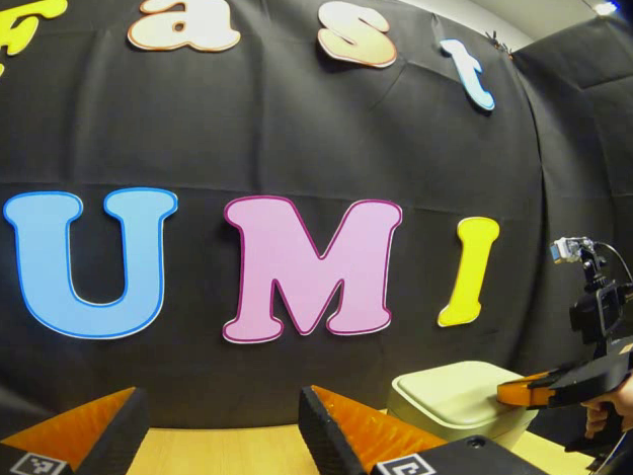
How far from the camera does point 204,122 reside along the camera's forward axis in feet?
1.730

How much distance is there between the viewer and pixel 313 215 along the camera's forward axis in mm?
605

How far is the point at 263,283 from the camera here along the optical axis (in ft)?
1.883

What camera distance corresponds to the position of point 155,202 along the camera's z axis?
19.26 inches

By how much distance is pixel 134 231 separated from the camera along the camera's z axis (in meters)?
0.476

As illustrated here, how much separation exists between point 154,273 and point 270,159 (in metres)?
0.313

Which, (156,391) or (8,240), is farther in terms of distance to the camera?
(156,391)

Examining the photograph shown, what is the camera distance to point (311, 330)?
0.613m

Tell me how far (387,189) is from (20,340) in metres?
0.819

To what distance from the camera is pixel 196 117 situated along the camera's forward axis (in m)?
0.522

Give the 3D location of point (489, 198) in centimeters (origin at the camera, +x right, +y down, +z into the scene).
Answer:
(46.7, -11.6, 76.6)

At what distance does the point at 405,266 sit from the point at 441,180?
239 mm

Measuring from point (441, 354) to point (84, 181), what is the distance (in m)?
0.888

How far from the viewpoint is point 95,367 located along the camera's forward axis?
47.5 centimetres

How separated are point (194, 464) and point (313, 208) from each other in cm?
63.3

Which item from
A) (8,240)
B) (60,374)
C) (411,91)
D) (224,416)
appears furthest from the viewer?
(411,91)

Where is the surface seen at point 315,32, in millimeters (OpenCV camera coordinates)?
(39, -527, 612)

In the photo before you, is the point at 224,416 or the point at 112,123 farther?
the point at 224,416

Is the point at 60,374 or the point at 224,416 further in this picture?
the point at 224,416

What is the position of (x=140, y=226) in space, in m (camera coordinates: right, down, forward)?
(-0.290, -0.023, 0.480)

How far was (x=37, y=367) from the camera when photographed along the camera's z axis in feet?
1.378

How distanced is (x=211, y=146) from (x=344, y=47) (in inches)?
16.66

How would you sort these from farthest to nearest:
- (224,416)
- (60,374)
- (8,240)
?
(224,416)
(60,374)
(8,240)
